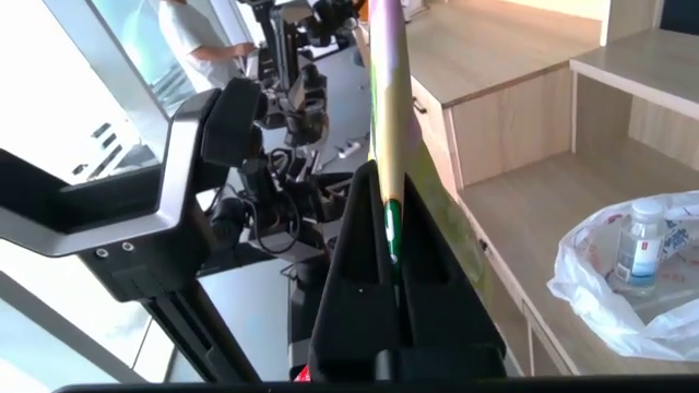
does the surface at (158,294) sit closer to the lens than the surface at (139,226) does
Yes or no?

no

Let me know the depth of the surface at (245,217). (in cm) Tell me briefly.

Depth: 66.8 cm.

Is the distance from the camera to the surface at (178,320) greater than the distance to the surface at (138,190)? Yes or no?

yes

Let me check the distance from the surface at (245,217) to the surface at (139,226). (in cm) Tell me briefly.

Just about 41.3 cm.

